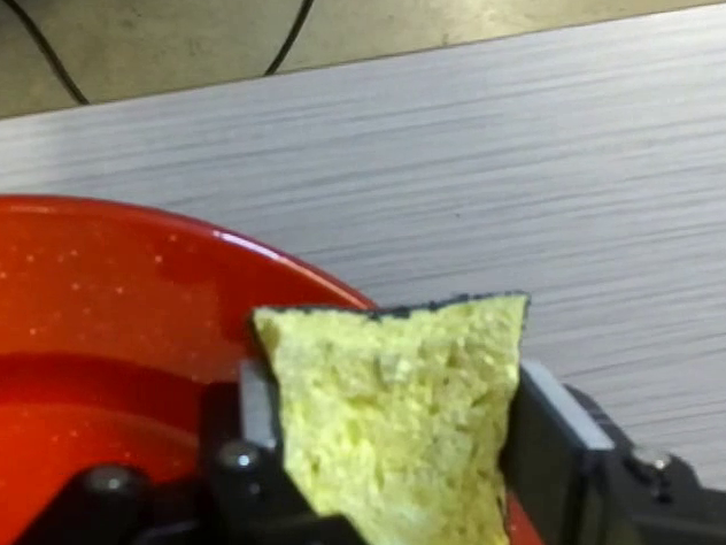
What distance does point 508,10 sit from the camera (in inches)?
45.15

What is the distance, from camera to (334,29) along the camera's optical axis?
43.52 inches

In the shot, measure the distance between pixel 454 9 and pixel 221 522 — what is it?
1095 millimetres

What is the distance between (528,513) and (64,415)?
0.095 m

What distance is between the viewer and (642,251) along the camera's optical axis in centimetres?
21.1

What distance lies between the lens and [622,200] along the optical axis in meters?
0.209

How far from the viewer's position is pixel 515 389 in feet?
0.541

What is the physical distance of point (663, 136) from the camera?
210mm

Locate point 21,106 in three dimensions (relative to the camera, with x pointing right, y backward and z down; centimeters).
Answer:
(-43.4, -103.4, -21.3)

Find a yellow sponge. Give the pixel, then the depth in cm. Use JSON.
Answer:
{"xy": [401, 445], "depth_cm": 15.3}

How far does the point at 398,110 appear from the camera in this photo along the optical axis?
0.197 m

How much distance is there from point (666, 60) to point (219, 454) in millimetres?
144

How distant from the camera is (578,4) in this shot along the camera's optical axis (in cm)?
116.4

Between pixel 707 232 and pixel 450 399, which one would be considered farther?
pixel 707 232

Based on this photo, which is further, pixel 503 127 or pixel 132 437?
pixel 503 127

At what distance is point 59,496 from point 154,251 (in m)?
0.061

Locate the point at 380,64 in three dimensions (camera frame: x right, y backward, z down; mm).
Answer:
(3, -196, -47)

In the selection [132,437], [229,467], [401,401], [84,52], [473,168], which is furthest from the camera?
[84,52]
